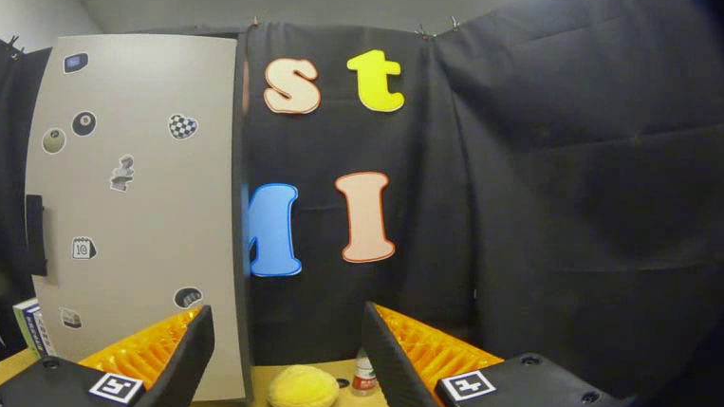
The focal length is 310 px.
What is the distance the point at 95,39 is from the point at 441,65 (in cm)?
114.5

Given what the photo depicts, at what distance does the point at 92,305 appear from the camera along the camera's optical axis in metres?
0.308

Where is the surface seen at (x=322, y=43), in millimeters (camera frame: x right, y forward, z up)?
(-114, 971, 656)

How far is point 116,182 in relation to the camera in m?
0.323

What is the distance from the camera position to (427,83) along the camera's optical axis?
3.435ft

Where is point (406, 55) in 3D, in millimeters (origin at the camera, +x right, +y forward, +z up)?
(196, 1046, 627)

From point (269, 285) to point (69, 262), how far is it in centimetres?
63.4

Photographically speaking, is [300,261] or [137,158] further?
[300,261]

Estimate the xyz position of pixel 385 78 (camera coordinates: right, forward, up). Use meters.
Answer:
(0.102, 1.019, 0.500)

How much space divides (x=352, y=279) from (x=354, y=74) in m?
0.783

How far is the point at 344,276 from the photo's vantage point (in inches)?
37.90

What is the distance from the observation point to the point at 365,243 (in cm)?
98.9

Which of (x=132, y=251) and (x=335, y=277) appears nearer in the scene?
(x=132, y=251)

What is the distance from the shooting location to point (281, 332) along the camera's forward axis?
0.898 meters

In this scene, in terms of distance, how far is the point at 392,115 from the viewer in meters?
1.020

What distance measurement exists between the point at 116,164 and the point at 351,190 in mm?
718

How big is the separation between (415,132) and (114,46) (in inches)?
36.40

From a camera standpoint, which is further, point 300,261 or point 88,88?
point 300,261

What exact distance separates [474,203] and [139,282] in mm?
1023

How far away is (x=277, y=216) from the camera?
2.932 feet

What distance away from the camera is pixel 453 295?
107.8 cm
